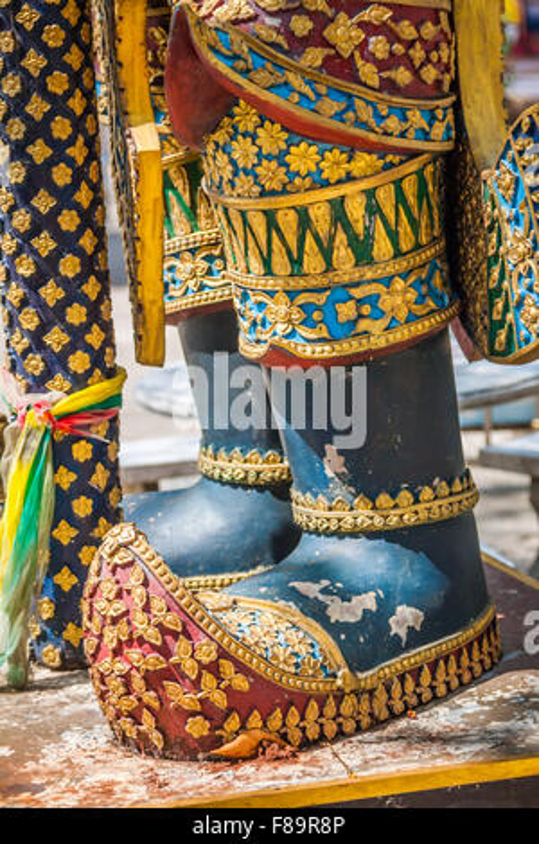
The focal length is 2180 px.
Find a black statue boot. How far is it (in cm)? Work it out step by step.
Location: (322, 598)
Endpoints: (128, 742), (466, 469)
Apparent size = sqrt((466 - 128)^2 + (742 - 469)^2) = 434 px
Real size: about 70.0 cm
Depth = focal length * real size / apparent size = 2180 * 70.0 / 434 = 351.6 cm
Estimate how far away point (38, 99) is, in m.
3.645
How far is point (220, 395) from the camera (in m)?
4.074
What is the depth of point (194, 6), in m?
3.428
